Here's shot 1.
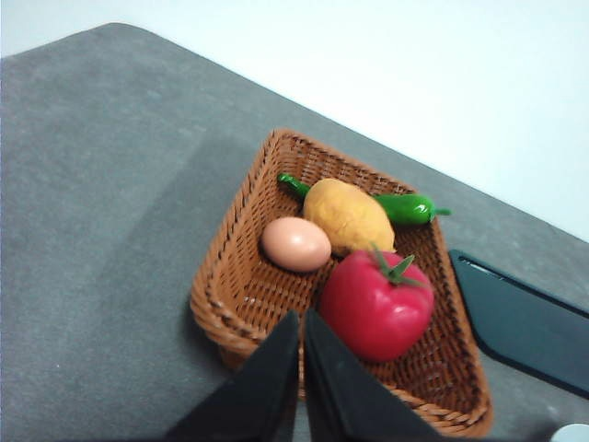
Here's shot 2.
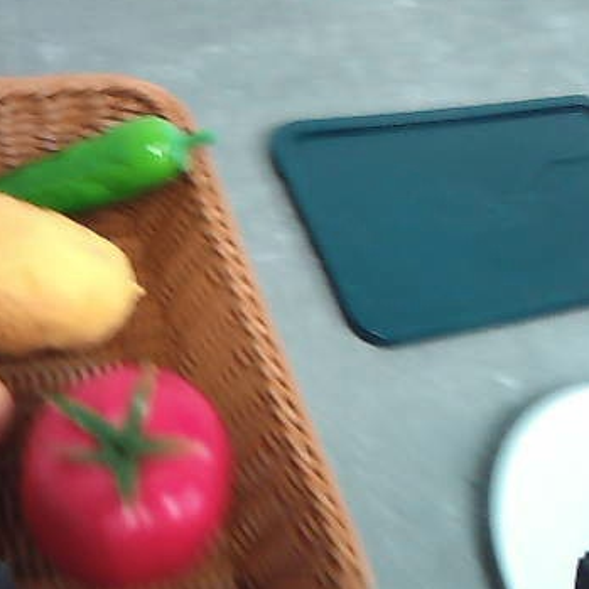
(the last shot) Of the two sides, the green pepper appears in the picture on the left.
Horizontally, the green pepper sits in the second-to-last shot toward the right.
